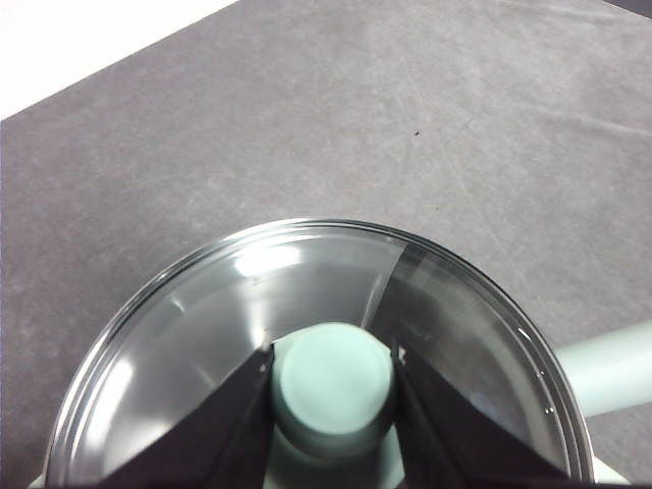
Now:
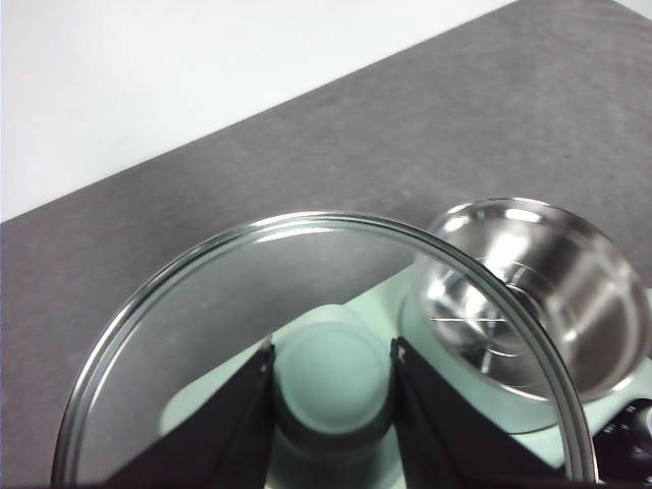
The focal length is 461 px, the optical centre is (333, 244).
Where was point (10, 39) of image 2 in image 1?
out of view
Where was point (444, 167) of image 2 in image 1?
[253, 175]
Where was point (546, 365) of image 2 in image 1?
moved
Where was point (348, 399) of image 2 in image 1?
moved
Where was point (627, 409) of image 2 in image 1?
out of view
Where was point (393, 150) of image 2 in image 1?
[177, 163]
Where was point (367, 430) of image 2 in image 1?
moved
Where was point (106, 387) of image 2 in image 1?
moved
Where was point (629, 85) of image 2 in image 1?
[480, 31]
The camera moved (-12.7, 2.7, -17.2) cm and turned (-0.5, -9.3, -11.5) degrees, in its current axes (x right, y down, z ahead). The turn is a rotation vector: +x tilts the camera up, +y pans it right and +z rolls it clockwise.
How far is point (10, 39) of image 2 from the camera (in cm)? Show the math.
In image 1: out of view, so can't triangulate
Depth ≈ 40.2 cm
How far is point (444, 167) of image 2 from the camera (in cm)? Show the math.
In image 1: (253, 175)
Lens distortion: small
Corrected for the turn = (253, 175) rotated by (0.5, 9.3, 11.5) degrees = (344, 165)
Parallax in x = 344 - 444 = -100 px
Pixels from centre = 344 - 333 = 11 px
Depth = (focal length * move right - pixels from centre * move ahead) / parallax = (461 * (-12.7) - 11 * (-17.2)) / (-100) = (-5854.7 - (-189.2)) / (-100) = -5665.5 / (-100) = 56.7 cm
